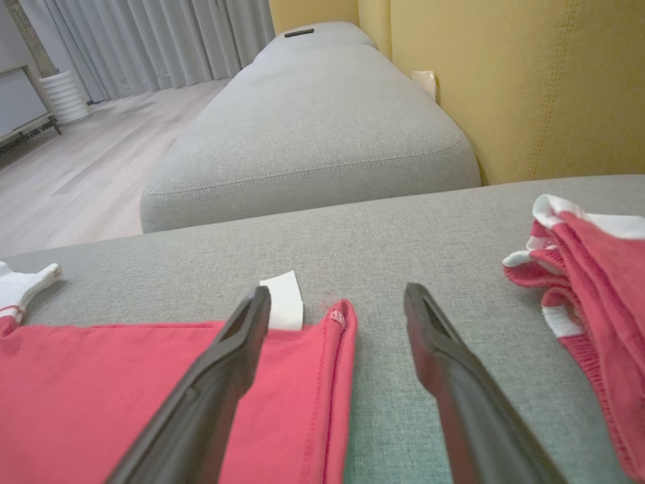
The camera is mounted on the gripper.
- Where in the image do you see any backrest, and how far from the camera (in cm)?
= 573,87, 37.7cm
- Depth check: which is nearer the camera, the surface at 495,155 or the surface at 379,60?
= surface at 495,155
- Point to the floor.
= 57,181
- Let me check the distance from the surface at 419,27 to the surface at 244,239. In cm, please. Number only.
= 84.5
